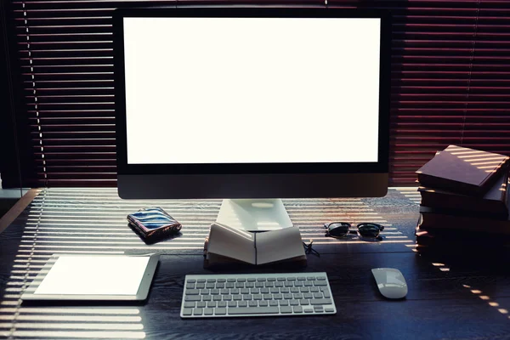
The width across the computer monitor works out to 0.59 m.
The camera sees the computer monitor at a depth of 1.58 m.
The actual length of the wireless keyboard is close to 0.28 m.
